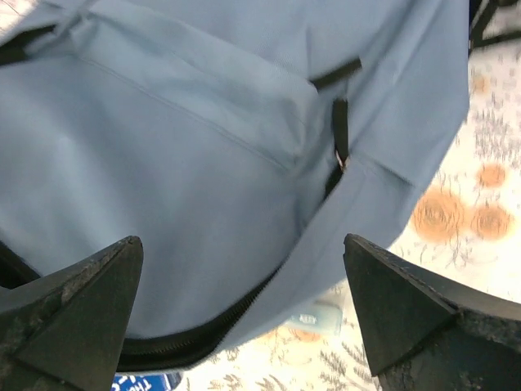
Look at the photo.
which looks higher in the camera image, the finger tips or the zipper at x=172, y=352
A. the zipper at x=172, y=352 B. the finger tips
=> B. the finger tips
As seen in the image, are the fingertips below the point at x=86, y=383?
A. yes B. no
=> B. no
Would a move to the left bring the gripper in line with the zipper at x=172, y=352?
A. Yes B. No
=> A. Yes
